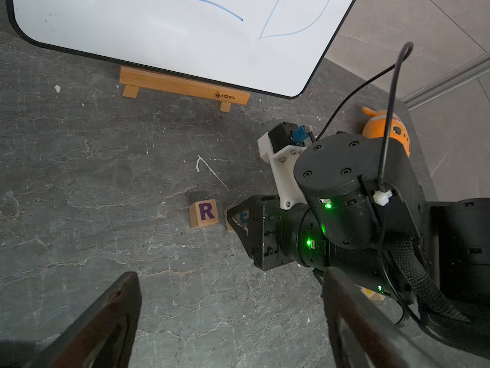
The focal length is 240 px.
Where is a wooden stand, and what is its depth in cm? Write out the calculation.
Location: (135, 78)
Edge pixels: (119, 80), (232, 103)
Span in the image = sqrt((232 - 119)**2 + (103 - 80)**2) = 115 px
Actual span ~ 16.0 cm
Distance from the camera = focal length * actual span / span in the image = 240 * 16.0 / 115 = 33.4 cm
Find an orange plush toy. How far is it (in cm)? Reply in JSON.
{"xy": [373, 130], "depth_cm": 55.3}
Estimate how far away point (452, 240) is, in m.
0.17
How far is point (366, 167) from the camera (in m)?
0.15
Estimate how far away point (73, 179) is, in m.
0.28
